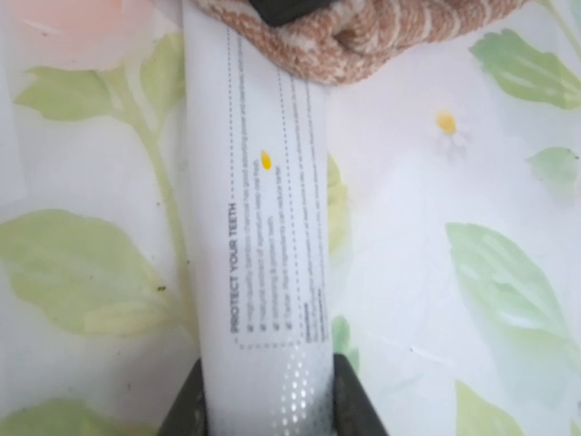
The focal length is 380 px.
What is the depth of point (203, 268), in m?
0.093
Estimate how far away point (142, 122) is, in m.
0.107
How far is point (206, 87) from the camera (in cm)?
10.7
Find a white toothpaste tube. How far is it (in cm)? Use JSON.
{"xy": [258, 144], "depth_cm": 10.2}
